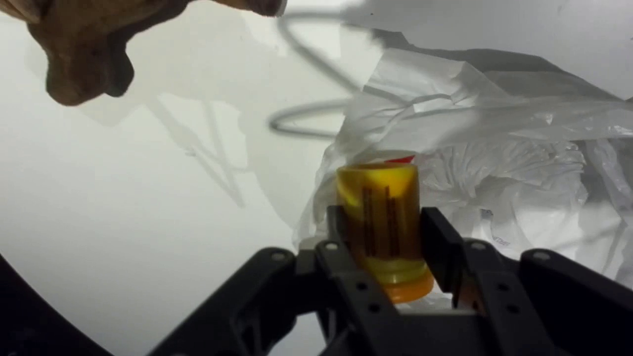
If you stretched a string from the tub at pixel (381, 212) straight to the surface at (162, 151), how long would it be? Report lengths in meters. Approximately 0.261 m.
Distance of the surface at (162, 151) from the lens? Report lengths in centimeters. It's roughly 34.4 cm from the lens.
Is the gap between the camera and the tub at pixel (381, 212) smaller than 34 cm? yes
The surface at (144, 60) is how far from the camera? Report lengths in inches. Looks like 11.6 in.
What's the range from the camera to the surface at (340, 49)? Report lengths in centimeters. 26.7 cm.
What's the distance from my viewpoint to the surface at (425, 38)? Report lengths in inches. 10.0 in, roughly.
